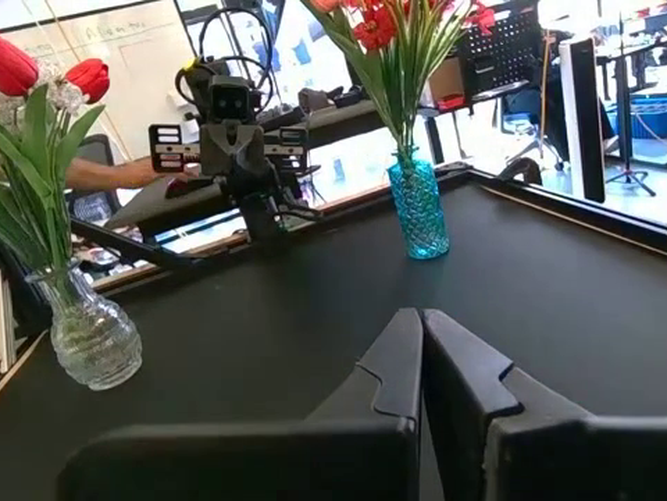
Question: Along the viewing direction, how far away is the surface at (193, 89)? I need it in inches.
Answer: 22.9in

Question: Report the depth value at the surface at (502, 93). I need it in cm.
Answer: 241.0cm

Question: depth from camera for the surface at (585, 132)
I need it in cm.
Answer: 232.5cm

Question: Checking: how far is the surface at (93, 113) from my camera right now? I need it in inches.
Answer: 19.0in

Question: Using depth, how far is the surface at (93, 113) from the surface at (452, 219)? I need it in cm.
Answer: 45.9cm

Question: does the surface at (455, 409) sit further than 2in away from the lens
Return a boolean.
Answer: true

